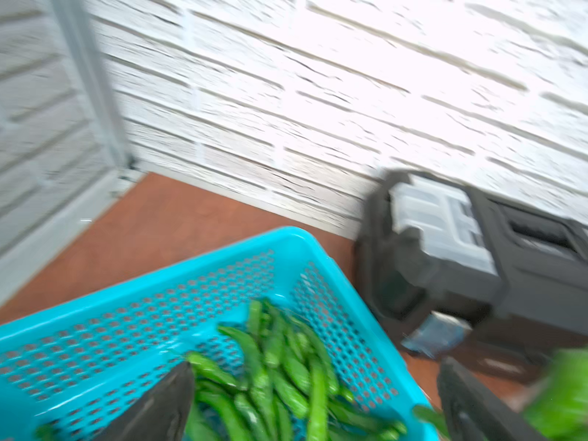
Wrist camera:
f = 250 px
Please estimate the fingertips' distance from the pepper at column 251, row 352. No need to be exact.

230 mm

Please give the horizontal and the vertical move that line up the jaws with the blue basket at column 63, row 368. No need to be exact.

247 mm to the left; 133 mm down

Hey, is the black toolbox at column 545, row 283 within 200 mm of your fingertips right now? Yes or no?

no

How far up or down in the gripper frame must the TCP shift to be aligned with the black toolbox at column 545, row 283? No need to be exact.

83 mm down

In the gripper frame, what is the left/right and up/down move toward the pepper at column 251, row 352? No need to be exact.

80 mm to the left; 168 mm down

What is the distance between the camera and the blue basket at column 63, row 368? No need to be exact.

237 mm

